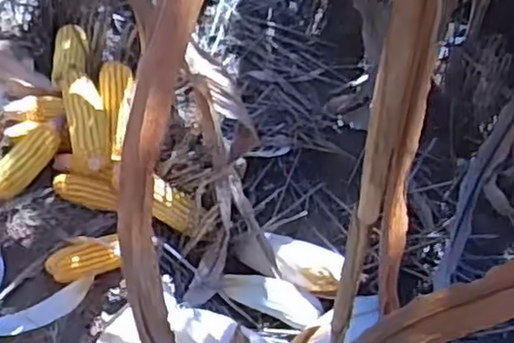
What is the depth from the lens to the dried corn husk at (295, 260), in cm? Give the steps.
Edge pixels: (234, 240), (339, 278)
Real span parallel to the image plane: about 16.6 cm
Span in the image = sqrt((339 - 234)^2 + (278 - 240)^2) = 112 px
Focal length: about 670 px
Depth = focal length * real span / span in the image = 670 * 16.6 / 112 = 99.3 cm
